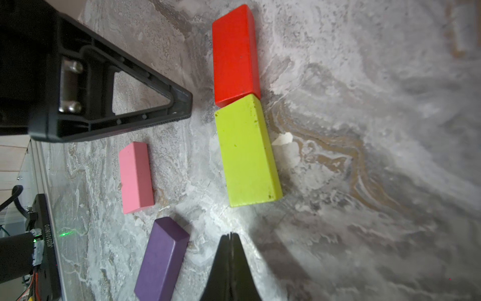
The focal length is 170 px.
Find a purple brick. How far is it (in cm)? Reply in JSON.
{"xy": [167, 242], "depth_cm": 12.5}
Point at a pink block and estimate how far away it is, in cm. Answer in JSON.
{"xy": [136, 181], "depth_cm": 15.4}
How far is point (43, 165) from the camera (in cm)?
35.7
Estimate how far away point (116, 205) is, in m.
0.19
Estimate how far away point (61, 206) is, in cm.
27.9
